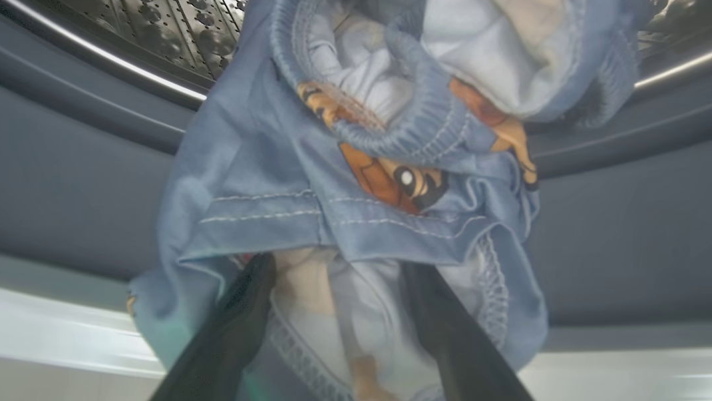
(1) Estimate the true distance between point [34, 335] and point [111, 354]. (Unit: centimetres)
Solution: 3.2
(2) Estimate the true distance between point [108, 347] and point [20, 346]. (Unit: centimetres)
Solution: 3.4
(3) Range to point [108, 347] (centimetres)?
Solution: 14.6
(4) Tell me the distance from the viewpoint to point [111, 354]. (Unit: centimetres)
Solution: 14.7
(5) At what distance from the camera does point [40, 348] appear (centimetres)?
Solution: 13.4
